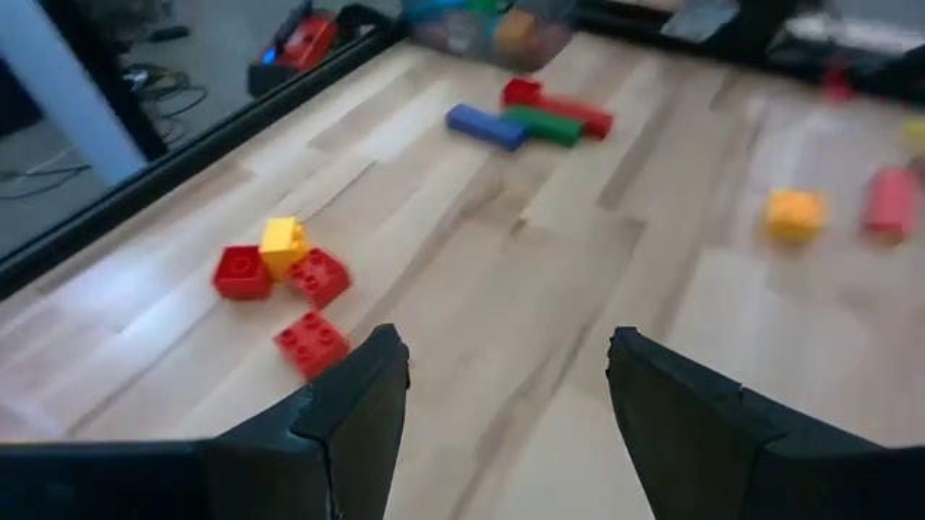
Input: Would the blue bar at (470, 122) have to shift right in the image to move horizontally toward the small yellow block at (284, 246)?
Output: no
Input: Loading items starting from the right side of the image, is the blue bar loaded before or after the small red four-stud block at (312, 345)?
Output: before
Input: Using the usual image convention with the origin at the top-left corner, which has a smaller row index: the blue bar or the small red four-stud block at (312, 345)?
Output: the blue bar
